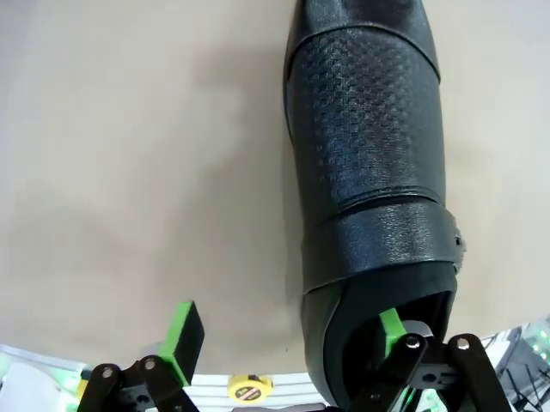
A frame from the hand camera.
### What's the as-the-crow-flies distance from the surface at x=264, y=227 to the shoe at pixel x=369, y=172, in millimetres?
They're about 90 mm apart.

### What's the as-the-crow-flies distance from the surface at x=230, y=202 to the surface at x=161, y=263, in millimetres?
They're about 61 mm apart.

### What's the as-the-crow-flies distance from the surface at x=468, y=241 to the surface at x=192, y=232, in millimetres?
They're about 209 mm apart.

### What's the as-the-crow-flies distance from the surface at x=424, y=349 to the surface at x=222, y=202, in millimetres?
They're about 131 mm apart.

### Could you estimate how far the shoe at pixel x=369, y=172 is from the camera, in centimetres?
Close to 11.2 cm.

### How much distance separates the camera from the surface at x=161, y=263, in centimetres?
The camera is 18.7 cm from the surface at x=161, y=263.

